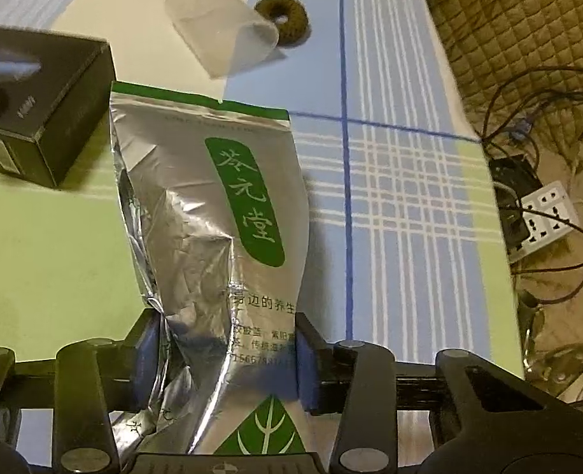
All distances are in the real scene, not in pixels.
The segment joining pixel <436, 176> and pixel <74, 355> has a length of 24 cm.
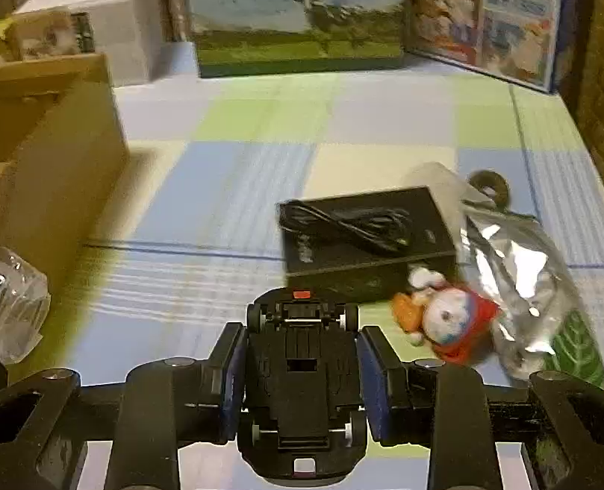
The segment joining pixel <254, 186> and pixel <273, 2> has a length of 27 cm.
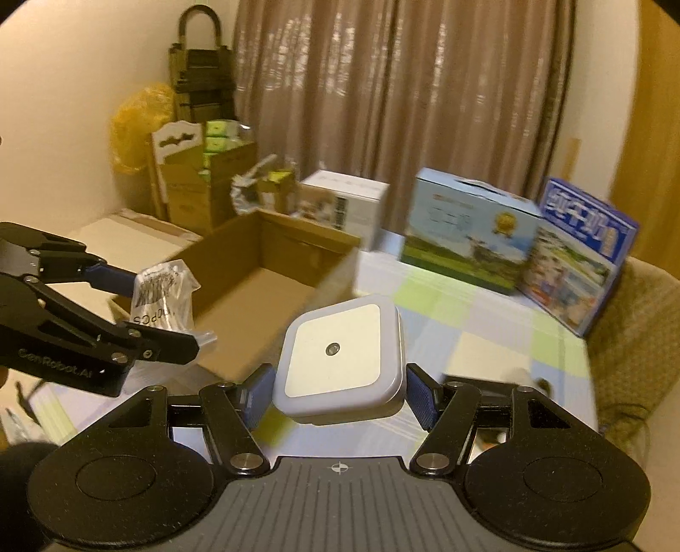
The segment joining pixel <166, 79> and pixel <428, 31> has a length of 143 cm.
